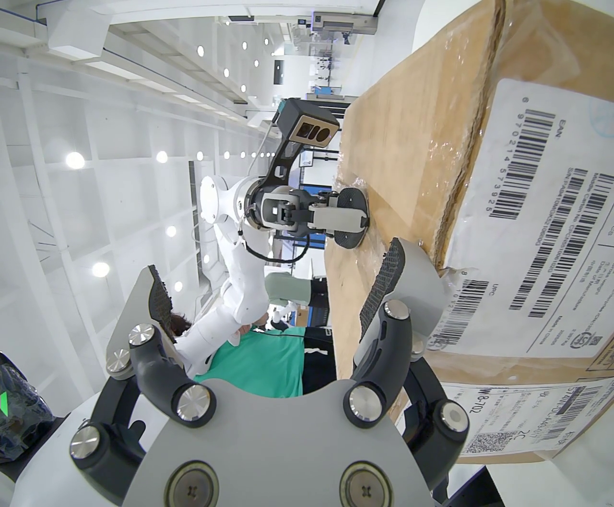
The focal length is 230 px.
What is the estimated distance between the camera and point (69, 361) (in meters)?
2.93

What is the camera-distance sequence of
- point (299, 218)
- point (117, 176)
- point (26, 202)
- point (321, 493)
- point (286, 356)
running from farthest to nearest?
point (117, 176) → point (26, 202) → point (286, 356) → point (299, 218) → point (321, 493)

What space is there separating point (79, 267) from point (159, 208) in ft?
5.39

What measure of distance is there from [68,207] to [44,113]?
1101mm

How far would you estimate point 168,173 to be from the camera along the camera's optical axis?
14.525 ft

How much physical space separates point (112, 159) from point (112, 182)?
13.08 inches

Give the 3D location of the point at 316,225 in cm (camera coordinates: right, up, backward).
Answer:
(2.8, 2.6, -24.2)

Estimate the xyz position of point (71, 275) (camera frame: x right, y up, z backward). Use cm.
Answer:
(-278.8, -31.7, -297.0)

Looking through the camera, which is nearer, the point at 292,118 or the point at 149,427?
the point at 292,118

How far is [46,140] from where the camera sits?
2.53 metres

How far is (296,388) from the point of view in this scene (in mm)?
786

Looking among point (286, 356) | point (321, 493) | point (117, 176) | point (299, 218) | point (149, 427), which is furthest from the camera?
point (117, 176)

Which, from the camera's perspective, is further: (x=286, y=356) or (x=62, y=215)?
(x=62, y=215)

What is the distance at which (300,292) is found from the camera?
2455 millimetres

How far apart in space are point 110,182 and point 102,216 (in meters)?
0.51

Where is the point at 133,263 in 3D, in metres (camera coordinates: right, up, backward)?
(-2.618, -0.213, -3.951)

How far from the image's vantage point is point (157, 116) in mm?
4043

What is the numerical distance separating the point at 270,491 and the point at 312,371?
880 mm

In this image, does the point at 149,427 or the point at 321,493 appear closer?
the point at 321,493

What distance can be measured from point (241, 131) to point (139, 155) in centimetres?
333.9

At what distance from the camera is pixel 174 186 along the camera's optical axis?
4640mm

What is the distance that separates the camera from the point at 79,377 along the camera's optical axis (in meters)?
3.06

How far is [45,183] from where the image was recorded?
2564 mm
